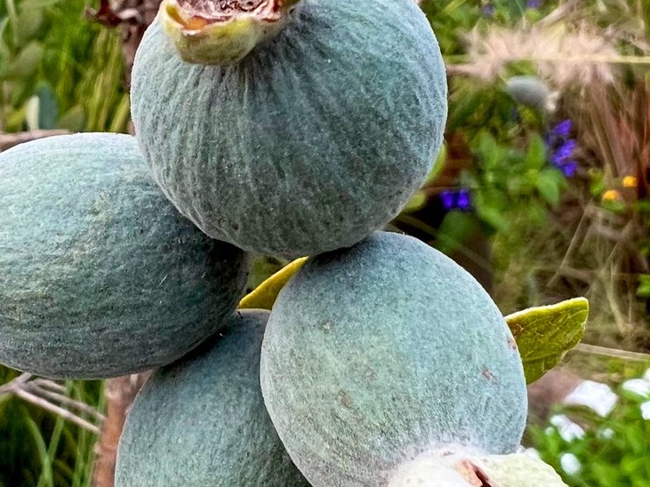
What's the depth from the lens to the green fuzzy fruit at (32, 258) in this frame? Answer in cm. Approx. 16.7 centimeters
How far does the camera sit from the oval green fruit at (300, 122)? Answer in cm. Approx. 14.8 centimeters
